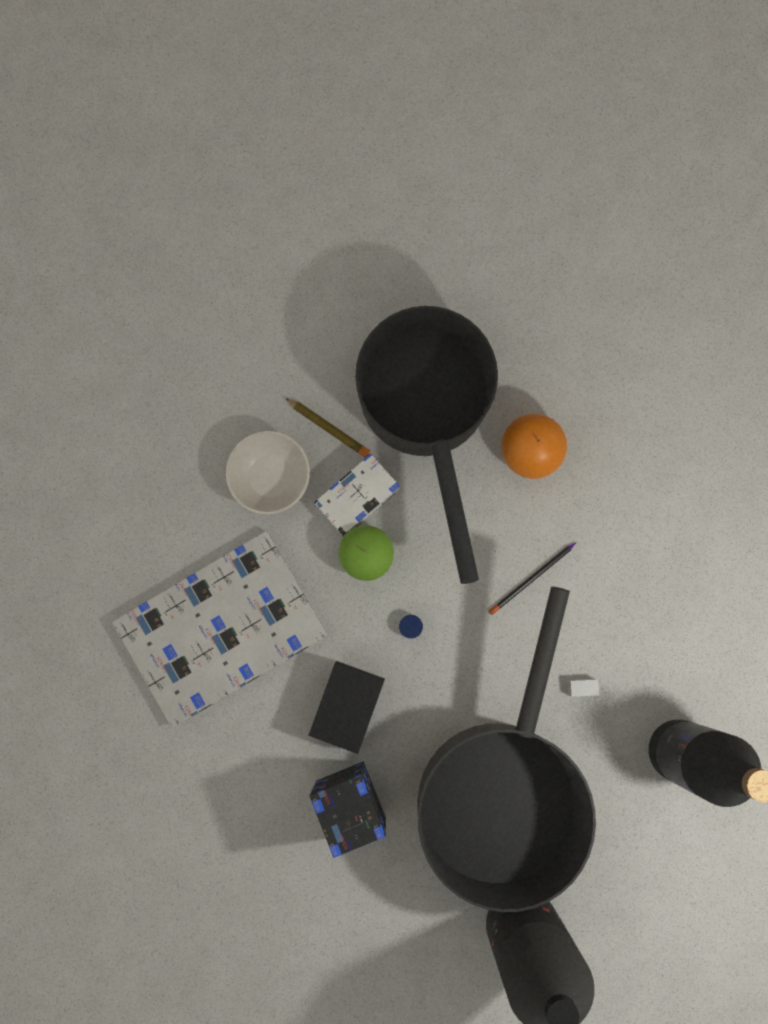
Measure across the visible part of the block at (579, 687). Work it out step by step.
Actual span ≈ 3.6 cm
Edge pixels: (568, 688), (598, 686)
Apparent span = √((598 - 568)² + (688 - 686)²) = 30 px
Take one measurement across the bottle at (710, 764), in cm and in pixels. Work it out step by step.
Actual span ≈ 7.4 cm
Edge pixels: (700, 797), (721, 731)
Apparent span = √((721 - 700)² + (797 - 731)²) = 69 px
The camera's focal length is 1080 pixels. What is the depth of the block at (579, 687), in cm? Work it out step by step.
Distance = focal length × actual span / apparent span = 1080 × 3.6 / 30 = 129.6 cm
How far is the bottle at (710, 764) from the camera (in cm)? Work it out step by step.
Distance = focal length × actual span / apparent span = 1080 × 7.4 / 69 = 115.8 cm
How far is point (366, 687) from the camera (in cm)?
129.4
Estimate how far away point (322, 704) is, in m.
1.292
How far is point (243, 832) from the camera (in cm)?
132.6
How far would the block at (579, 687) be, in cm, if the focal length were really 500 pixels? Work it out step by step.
Distance = focal length × actual span / apparent span = 500 × 3.6 / 30 = 60.0 cm
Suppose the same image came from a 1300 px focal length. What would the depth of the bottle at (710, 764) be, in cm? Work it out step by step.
Distance = focal length × actual span / apparent span = 1300 × 7.4 / 69 = 139.4 cm
